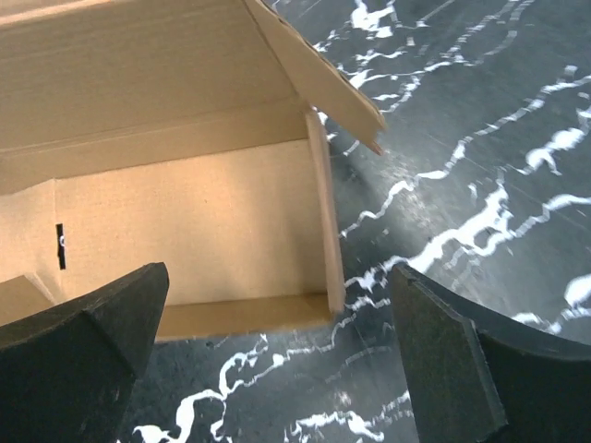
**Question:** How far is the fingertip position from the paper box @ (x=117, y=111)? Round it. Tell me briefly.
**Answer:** Roughly 4 inches.

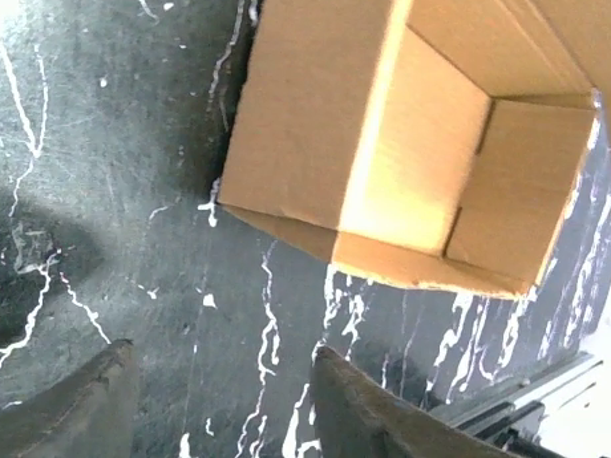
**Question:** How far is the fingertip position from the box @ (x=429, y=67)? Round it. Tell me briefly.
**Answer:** Roughly 7 inches.

